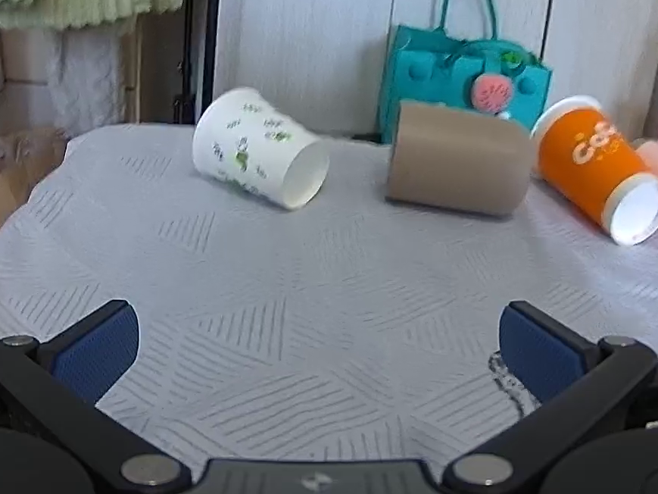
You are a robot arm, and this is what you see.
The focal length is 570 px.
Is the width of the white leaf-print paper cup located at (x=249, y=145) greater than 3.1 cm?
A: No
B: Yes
B

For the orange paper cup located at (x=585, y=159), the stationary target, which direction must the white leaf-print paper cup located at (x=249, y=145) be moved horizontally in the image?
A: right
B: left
A

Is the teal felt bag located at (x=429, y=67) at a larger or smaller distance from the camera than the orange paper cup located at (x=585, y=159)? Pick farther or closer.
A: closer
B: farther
B

